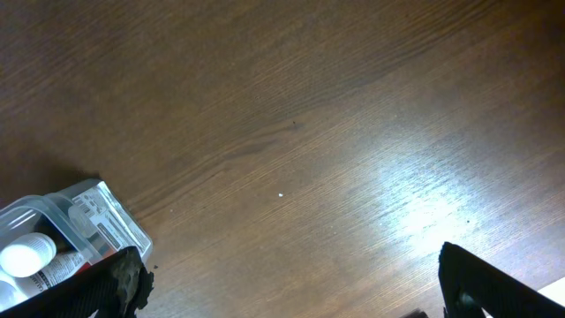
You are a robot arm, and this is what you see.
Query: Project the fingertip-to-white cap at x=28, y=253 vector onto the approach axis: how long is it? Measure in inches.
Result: About 3.8 in.
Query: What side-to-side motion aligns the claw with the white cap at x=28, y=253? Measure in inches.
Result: Left: 7.7 in.
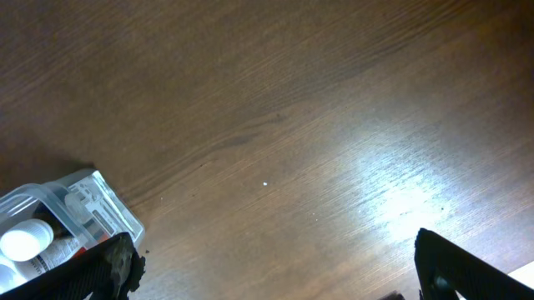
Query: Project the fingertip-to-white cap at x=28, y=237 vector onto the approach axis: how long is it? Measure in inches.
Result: About 3.8 in.
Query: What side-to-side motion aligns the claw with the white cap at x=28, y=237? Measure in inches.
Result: Left: 7.7 in.
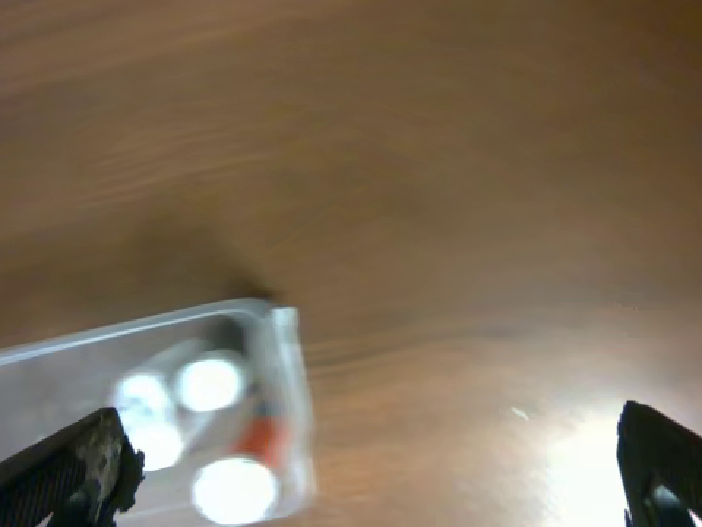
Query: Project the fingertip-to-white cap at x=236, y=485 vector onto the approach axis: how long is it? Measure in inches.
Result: About 3.8 in.
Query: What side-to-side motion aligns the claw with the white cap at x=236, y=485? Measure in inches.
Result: Left: 2.3 in.
